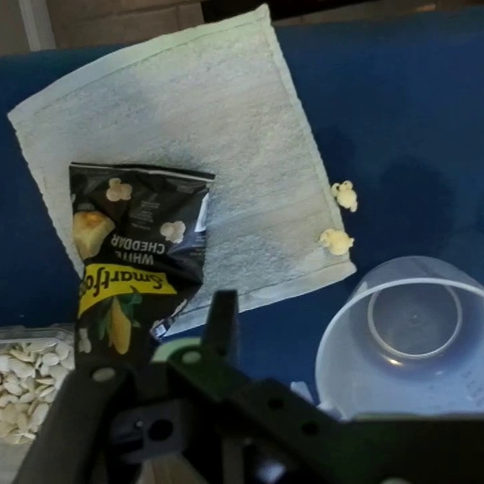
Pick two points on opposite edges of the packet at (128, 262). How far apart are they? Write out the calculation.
Physical size ~ 9.3 cm
Edge pixels: (80, 257), (202, 271)
Size in the image = sqrt((202 - 80)**2 + (271 - 257)**2) = 123 px
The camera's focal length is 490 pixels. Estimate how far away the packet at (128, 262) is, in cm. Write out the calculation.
Depth = focal length * physical size / size in the image = 490 * 9.3 / 123 = 37.0 cm
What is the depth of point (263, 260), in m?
0.41
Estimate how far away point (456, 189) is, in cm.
37.3
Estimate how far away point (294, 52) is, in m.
0.36
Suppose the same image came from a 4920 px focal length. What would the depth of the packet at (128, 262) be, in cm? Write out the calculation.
Depth = focal length * physical size / size in the image = 4920 * 9.3 / 123 = 372.0 cm
